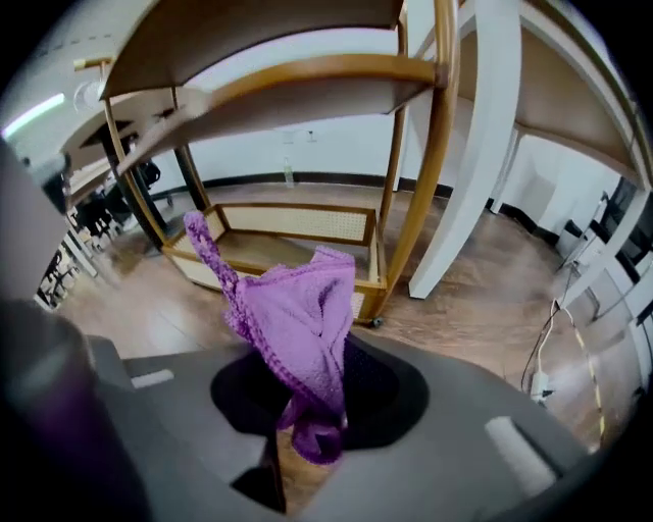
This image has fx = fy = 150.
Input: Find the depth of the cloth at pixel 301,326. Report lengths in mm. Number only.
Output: 87
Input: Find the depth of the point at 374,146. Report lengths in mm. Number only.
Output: 884
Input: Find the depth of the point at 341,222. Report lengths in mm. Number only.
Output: 488
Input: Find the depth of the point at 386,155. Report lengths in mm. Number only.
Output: 904
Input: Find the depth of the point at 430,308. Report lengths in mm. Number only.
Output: 392
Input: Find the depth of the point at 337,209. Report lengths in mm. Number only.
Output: 453
